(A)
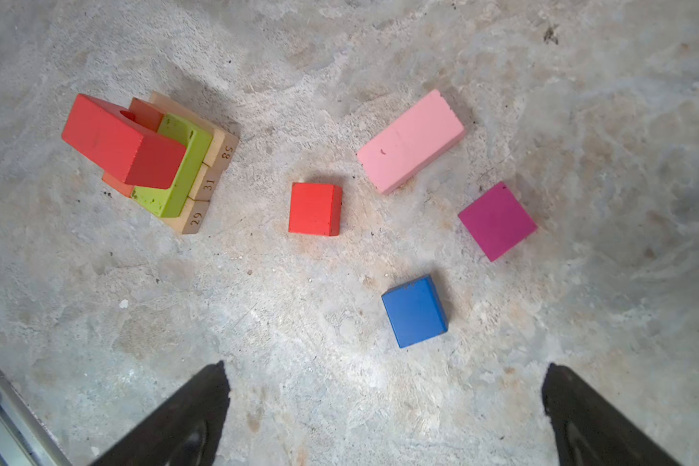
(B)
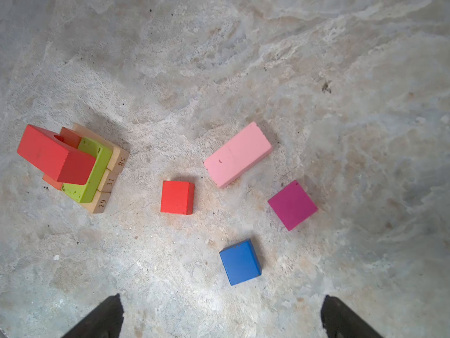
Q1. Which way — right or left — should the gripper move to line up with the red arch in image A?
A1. left

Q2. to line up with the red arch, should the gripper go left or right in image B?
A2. left

